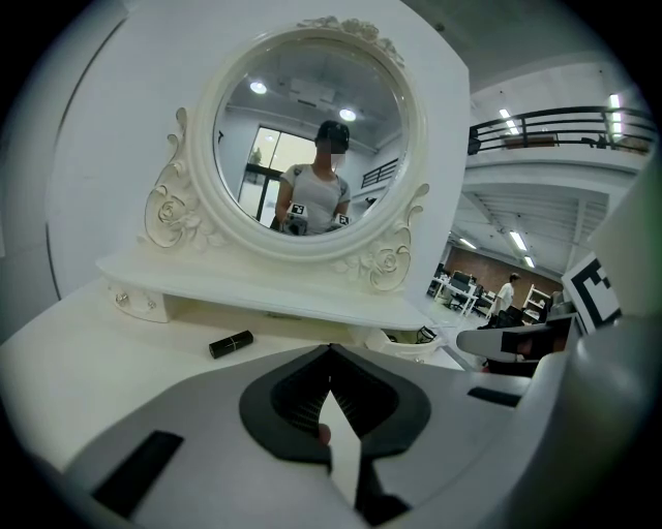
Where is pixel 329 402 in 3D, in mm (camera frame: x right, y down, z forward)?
(0, 195, 182)

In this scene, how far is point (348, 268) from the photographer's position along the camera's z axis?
0.369 metres

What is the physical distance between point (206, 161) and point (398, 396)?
1.356 ft

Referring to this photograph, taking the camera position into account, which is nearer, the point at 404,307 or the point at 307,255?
the point at 307,255

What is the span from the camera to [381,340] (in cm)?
27.1

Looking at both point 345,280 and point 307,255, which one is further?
point 345,280

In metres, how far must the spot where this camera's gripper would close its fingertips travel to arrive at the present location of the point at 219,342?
0.212

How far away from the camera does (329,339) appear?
327 mm

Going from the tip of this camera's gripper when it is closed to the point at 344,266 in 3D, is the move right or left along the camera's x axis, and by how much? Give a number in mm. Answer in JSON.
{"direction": "right", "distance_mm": 29}

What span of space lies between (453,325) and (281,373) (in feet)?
13.887

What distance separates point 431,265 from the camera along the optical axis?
0.482 metres

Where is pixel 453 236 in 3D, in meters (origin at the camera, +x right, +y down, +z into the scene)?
(3.329, -0.817, 3.510)

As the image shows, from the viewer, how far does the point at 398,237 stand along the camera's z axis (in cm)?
37.1

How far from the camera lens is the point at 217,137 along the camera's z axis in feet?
0.788

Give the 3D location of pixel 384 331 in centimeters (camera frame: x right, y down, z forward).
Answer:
(10.9, 12.9, 28.9)

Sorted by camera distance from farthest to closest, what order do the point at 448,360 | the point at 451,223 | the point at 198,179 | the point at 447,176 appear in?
1. the point at 451,223
2. the point at 447,176
3. the point at 448,360
4. the point at 198,179

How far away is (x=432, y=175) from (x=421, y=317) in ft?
1.302

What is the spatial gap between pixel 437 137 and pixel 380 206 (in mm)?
314

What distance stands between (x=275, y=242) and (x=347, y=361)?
266 millimetres

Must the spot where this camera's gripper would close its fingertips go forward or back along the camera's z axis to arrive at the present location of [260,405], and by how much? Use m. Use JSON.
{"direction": "back", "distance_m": 0.067}

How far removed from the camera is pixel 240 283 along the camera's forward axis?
0.864 ft

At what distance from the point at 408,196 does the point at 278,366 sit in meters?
0.403

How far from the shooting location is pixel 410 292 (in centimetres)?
47.7

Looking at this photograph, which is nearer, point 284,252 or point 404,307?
point 284,252

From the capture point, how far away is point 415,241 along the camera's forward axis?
414mm

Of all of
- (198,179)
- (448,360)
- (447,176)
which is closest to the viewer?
(198,179)

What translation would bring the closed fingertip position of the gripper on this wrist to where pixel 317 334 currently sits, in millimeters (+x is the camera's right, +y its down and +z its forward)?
(-35, 98, 222)
